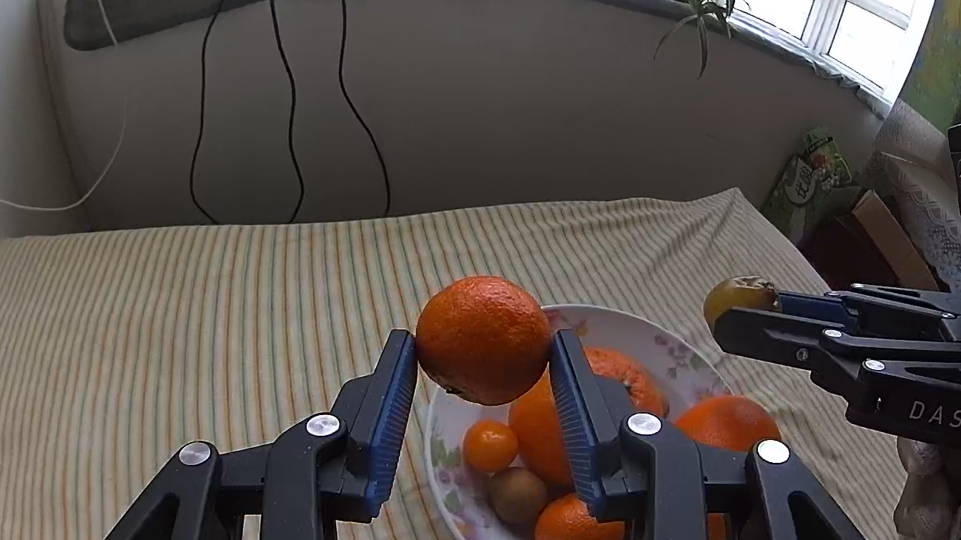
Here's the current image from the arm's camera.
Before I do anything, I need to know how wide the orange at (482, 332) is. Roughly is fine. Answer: 4 centimeters.
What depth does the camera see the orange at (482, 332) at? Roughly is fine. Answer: 11 centimeters.
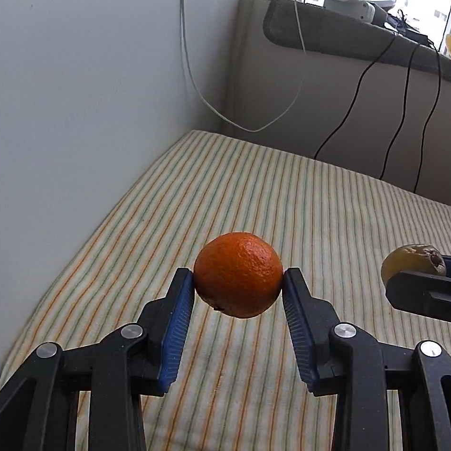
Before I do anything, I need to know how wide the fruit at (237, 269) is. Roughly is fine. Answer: 4 centimeters.
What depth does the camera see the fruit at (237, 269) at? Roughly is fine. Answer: 11 centimeters.
